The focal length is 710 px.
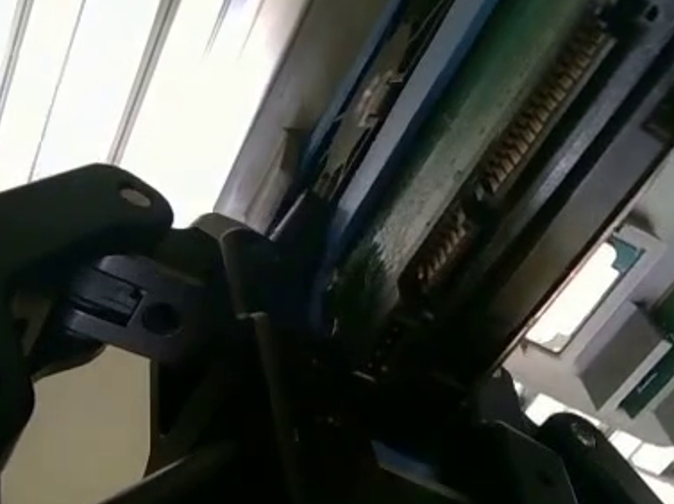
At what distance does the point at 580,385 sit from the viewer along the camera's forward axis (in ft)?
0.882

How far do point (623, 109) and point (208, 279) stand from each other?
0.065 m

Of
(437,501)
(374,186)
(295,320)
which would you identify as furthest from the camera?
(374,186)

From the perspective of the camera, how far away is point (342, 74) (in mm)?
228

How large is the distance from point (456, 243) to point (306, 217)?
4.8 cm

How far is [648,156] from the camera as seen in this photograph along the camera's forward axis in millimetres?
99

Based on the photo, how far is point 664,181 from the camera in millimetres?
234

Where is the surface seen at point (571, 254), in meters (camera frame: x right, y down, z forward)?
(0.035, 0.000, 0.105)

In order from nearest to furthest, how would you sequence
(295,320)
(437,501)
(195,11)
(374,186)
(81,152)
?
(437,501) < (295,320) < (374,186) < (195,11) < (81,152)

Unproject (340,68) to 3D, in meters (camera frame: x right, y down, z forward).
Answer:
(0.001, -0.058, 0.228)

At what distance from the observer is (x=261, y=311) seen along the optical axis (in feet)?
0.346

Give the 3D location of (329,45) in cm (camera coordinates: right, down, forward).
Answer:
(-0.2, -6.5, 22.6)

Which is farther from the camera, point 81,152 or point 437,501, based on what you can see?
point 81,152

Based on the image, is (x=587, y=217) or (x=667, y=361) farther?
(x=667, y=361)

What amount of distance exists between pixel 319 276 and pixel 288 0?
0.120 m

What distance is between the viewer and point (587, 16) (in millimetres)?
97

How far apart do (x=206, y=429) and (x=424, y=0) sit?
0.118 meters

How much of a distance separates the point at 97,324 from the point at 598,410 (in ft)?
0.687

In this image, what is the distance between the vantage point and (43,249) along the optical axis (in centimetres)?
9.1

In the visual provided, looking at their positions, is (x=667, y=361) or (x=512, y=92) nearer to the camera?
(x=512, y=92)

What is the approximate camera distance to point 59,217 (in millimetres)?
98

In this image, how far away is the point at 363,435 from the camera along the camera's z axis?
0.085 metres
